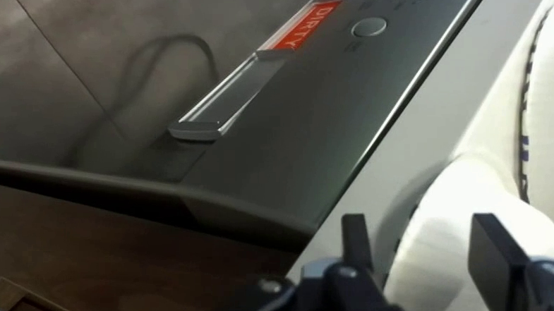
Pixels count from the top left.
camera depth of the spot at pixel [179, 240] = 0.274 m
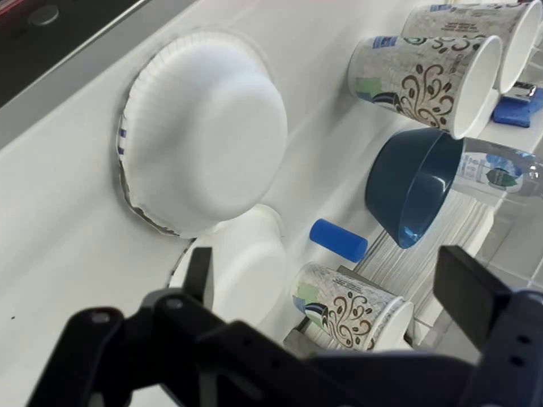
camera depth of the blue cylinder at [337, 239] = 0.484 m
